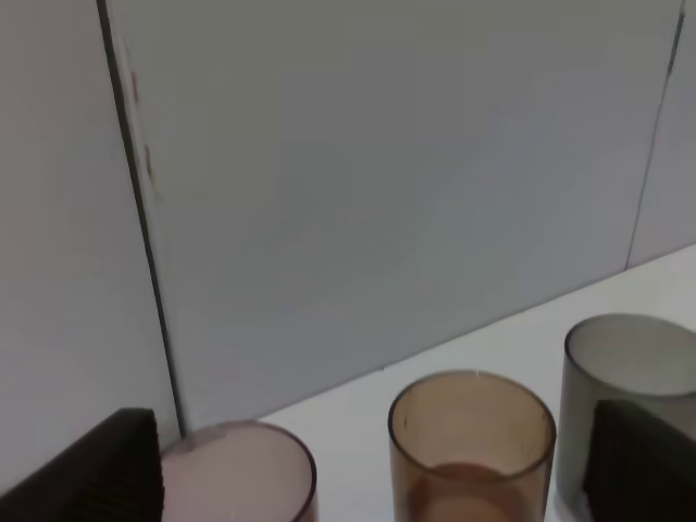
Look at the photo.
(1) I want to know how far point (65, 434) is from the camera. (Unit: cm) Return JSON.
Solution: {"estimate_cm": 40.4}
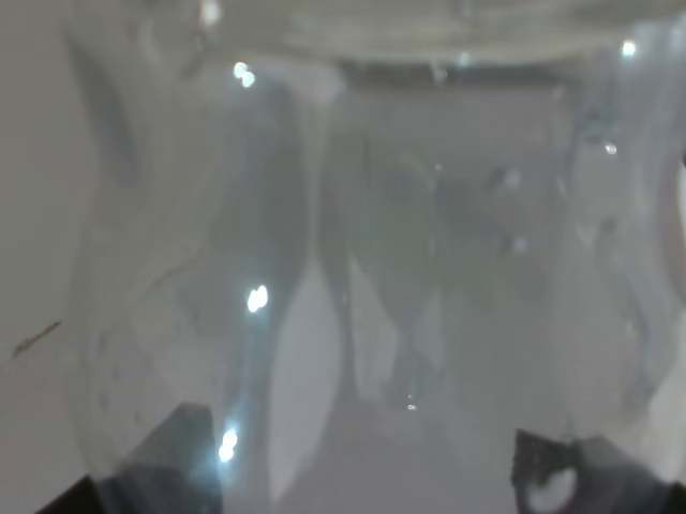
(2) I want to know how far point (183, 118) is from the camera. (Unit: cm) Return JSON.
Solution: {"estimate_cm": 26.0}
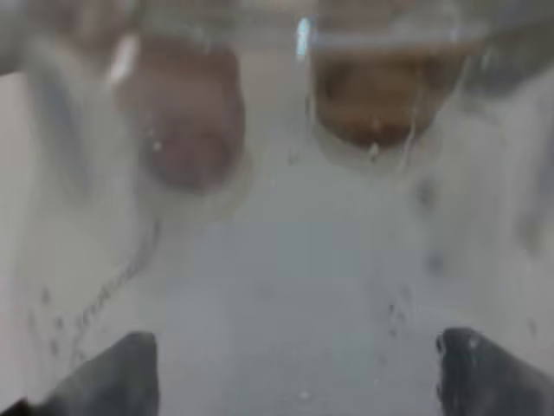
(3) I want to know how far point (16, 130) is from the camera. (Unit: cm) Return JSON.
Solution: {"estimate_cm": 23.4}
